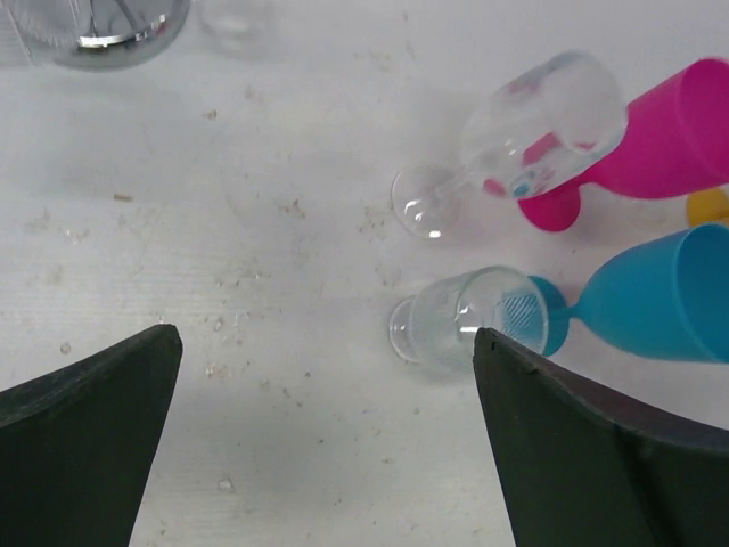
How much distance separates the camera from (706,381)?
20.13 inches

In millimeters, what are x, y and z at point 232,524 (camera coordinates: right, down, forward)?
(-92, 175, 336)

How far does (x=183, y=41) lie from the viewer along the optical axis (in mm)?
376

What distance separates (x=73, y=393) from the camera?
89mm

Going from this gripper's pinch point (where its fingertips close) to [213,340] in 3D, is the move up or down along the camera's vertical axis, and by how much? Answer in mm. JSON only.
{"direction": "down", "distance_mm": 29}

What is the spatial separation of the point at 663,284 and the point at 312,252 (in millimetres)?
236

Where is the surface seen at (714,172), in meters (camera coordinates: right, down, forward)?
(0.219, -0.063, 0.317)

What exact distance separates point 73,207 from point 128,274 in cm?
5.9

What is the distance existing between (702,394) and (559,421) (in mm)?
523

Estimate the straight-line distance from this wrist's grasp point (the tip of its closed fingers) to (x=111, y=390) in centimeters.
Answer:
6.3

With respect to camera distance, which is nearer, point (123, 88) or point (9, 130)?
point (9, 130)

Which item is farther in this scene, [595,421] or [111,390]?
[111,390]

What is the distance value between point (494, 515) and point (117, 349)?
378 millimetres

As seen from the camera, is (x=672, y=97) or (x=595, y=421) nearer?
(x=595, y=421)

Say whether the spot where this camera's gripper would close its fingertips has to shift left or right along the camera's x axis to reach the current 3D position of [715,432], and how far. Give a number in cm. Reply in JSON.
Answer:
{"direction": "right", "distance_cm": 6.6}

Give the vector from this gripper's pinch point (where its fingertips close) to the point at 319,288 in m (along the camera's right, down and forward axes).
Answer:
(-0.024, -0.007, 0.235)

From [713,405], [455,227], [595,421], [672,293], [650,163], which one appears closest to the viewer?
[595,421]

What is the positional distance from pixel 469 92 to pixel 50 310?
0.391 meters

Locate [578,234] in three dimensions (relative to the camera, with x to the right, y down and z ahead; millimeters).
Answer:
(205, -38, 484)

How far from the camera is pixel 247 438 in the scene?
34.8 cm

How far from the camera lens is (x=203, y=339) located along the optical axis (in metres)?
0.348

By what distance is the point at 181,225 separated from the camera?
35.5cm

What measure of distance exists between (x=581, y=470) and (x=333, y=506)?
0.318 m

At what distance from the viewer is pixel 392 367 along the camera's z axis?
395 mm

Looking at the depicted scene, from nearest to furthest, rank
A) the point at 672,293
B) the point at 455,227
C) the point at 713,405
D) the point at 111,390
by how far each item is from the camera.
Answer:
the point at 111,390
the point at 672,293
the point at 455,227
the point at 713,405

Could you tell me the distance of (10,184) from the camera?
319 millimetres

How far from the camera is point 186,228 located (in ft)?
1.167
